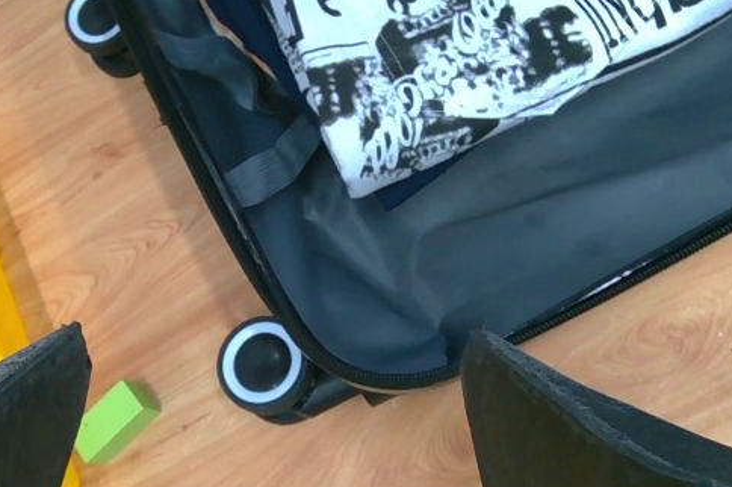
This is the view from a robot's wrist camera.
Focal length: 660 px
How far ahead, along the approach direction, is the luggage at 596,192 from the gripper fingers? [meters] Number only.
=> 0.154
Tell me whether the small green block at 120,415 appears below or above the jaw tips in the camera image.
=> below
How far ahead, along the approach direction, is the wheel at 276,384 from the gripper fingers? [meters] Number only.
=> 0.090
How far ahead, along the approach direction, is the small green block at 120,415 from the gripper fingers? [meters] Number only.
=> 0.099
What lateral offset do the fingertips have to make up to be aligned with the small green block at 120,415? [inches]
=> 3.8 left
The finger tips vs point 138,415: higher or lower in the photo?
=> higher
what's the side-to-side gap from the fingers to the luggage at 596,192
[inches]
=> 6.3 right
